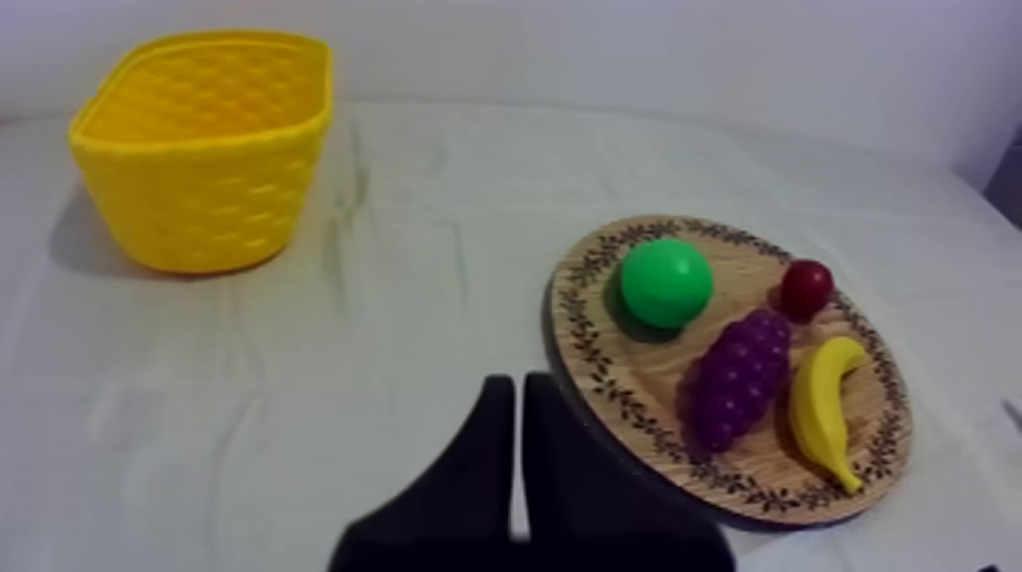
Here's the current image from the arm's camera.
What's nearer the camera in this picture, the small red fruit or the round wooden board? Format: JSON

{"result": "round wooden board"}

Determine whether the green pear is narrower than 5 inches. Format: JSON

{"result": true}

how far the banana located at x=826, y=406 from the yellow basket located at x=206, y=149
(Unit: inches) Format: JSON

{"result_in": 17.3}

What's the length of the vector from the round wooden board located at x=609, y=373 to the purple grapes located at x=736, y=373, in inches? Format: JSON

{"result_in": 3.4}

